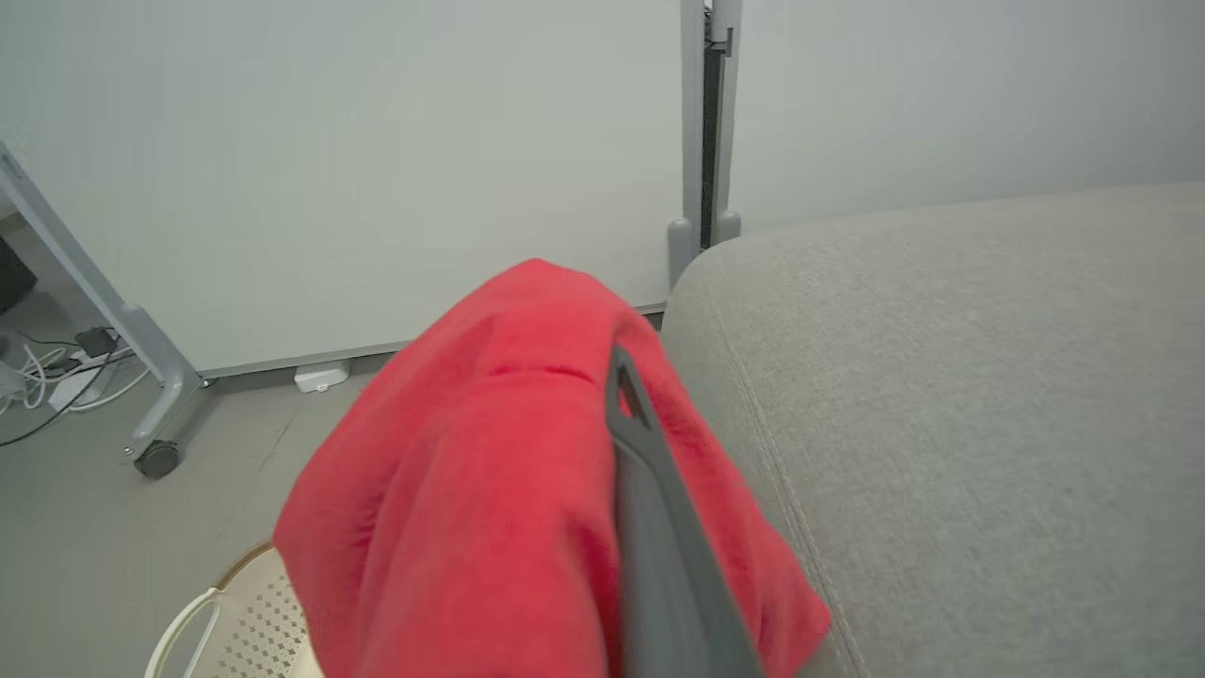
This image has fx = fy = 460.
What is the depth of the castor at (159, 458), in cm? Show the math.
True size ~ 6.9 cm
Opposite edges: (143, 475), (175, 443)
Apparent size = sqrt((175 - 143)**2 + (475 - 443)**2) = 45 px
Distance from the camera = focal length * true size / apparent size = 460 * 6.9 / 45 = 70.5 cm
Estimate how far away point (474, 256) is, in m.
0.747
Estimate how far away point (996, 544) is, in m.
0.188
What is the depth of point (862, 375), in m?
0.274
